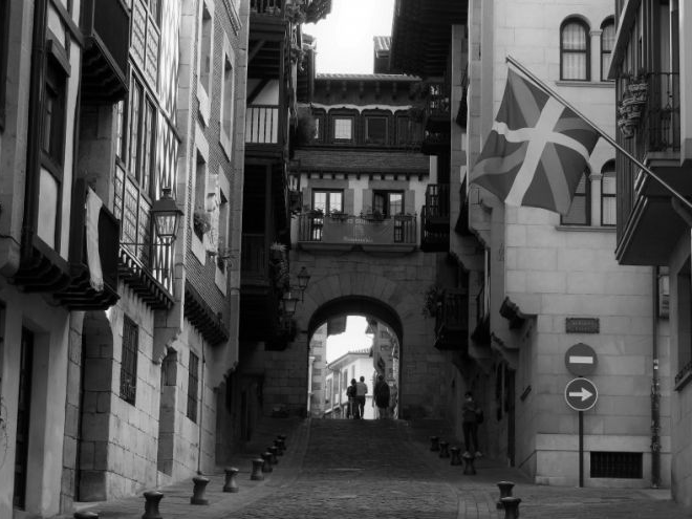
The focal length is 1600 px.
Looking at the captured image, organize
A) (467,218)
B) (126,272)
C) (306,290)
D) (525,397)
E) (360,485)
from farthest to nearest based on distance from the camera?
1. (306,290)
2. (467,218)
3. (525,397)
4. (360,485)
5. (126,272)

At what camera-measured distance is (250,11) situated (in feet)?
117

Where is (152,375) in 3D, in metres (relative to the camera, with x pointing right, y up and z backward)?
(-3.11, -1.87, -25.66)

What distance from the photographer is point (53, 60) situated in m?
17.4

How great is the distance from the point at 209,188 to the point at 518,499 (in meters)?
13.4

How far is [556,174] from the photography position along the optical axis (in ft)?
64.1

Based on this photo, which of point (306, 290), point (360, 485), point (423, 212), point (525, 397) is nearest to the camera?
point (360, 485)

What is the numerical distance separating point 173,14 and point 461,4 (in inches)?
682

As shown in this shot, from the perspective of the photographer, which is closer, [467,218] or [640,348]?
[640,348]

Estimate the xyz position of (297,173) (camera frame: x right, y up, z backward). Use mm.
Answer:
(-1501, 2648, -49219)

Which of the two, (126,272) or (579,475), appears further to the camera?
(579,475)

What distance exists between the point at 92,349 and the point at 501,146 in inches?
255

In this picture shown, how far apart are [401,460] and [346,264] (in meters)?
19.1

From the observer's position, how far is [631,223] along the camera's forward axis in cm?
2162

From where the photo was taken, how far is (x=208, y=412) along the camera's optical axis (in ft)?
106

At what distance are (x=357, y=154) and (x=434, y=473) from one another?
25.0 metres

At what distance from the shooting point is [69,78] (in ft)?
59.6

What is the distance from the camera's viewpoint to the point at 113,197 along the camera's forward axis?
69.2 ft

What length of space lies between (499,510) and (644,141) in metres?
5.49

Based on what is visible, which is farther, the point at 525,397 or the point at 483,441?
the point at 483,441

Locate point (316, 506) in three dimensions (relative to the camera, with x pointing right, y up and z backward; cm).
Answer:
(-41, -339, -2188)

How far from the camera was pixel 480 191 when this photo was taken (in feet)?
114

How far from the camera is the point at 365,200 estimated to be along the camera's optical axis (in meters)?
53.8
